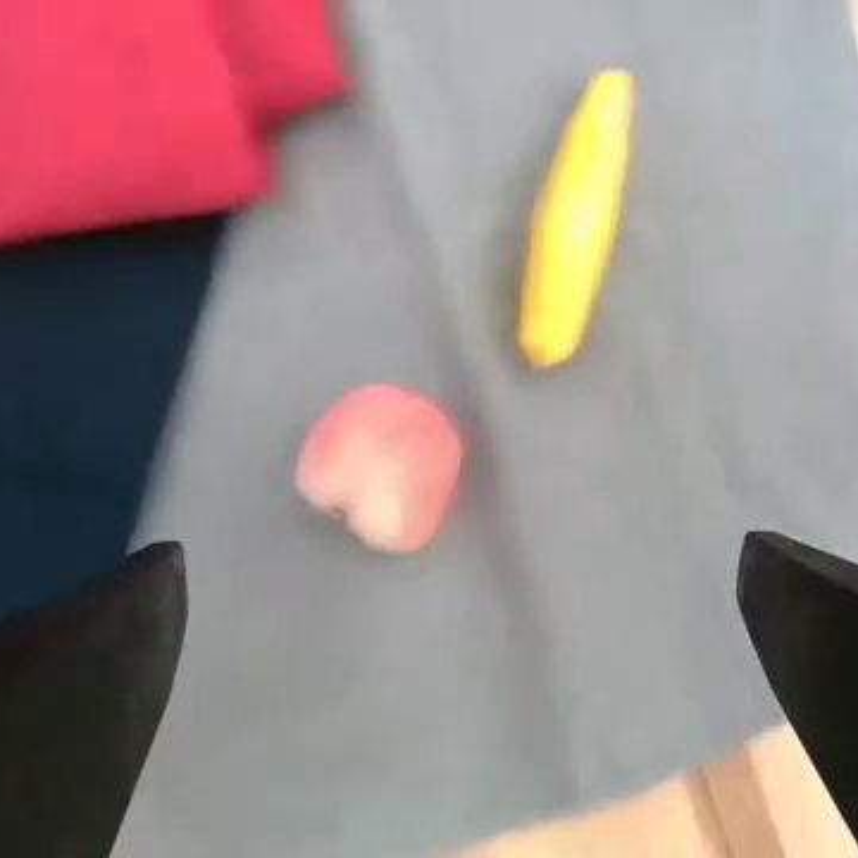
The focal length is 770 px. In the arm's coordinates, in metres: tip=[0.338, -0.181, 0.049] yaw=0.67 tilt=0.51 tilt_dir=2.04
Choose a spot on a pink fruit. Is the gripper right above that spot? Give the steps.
Pink fruit: pixel (380, 465)
Where the gripper would land: (407, 565)
Error right in the image ~ -0.007 m
Error up in the image ~ 0.020 m
Image right, in the arm's axes = (cos(yaw), sin(yaw)) = (cos(0.67), sin(0.67)) = (0.784, 0.621)
Image up, in the arm's axes = (-sin(yaw), cos(yaw)) = (-0.621, 0.784)
Move = error right * image right + error up * image up = -0.007 * (0.784, 0.621) + 0.020 * (-0.621, 0.784) = (-0.018, 0.011) m
Goal = tip + move = (0.338, -0.181) + (-0.018, 0.011) = (0.320, -0.170) m
Distance to move = sqrt((-0.018)**2 + 0.011**2) = 0.021 m
Lined up (within 0.02 m)? 0.021 >= 0.02, so no
